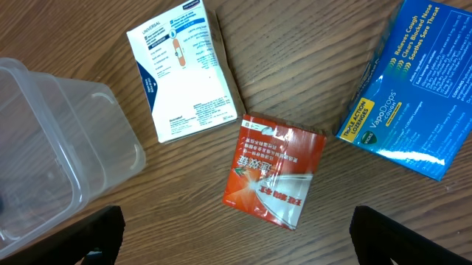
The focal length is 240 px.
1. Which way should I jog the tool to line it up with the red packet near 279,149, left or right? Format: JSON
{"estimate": "right"}
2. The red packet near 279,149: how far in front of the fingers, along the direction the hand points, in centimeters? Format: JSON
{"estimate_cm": 10.5}
